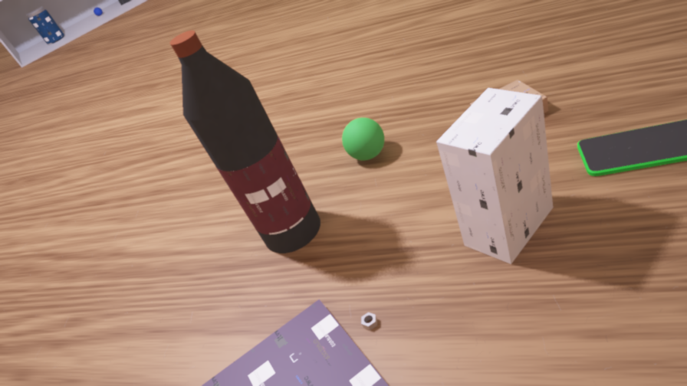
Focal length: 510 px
[request] What's the distance to the ball at x=363, y=139 from the camera position? Tell me briefly.
[reply] About 764 mm from the camera.
[request] So which is further, the box at x=498, y=171 or pixel x=613, y=172? Answer in a sentence.
[reply] It's pixel x=613, y=172.
[request] What depth does the camera see pixel x=581, y=361 at? Answer in a sentence.
[reply] Its depth is about 471 mm.
[request] What's the distance to the bottle at x=244, y=147 from the camera position? Answer in a sentence.
[reply] It's roughly 599 mm from the lens.
